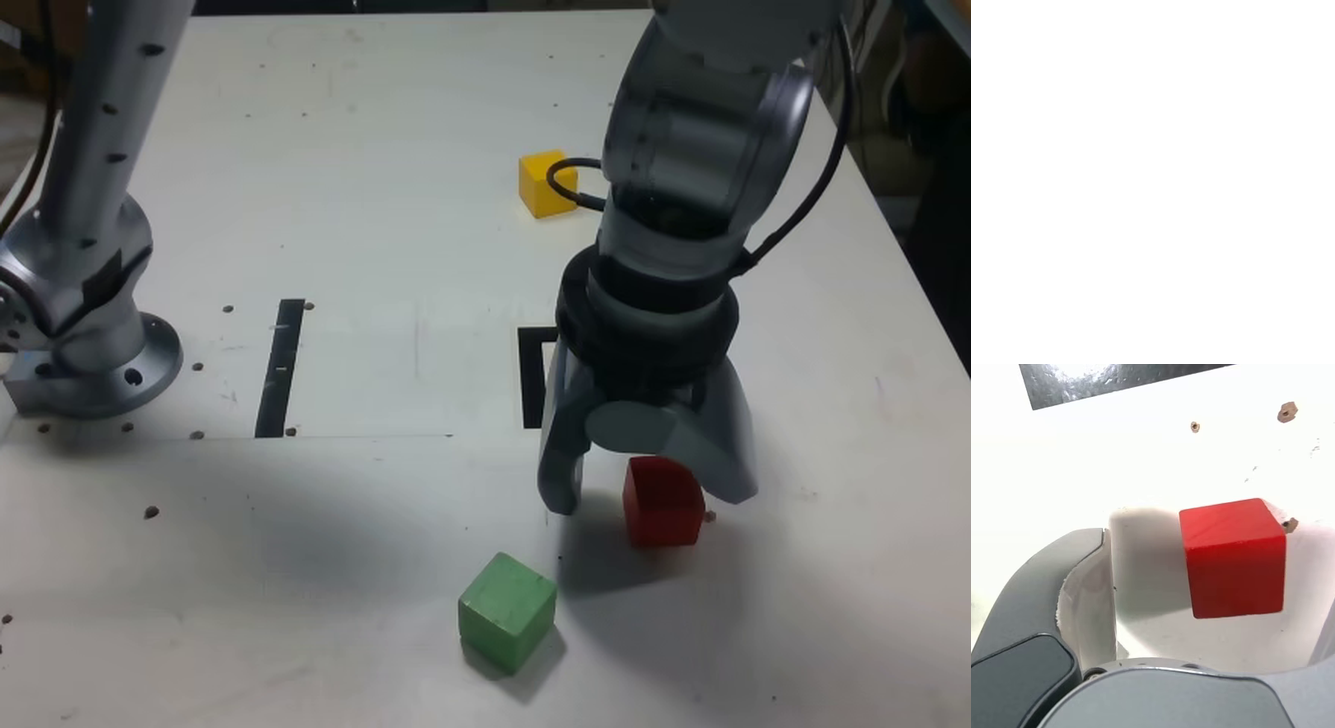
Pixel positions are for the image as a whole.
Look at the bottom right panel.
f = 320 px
Input: is the small matte red cube located at (x=1231, y=558) thinner than 80 mm across
Output: yep
Input: Say the depth of the small matte red cube located at (x=1231, y=558). A rough figure will do. Reply in plain English.
Output: The distance between the lens and the small matte red cube located at (x=1231, y=558) is 132 mm.
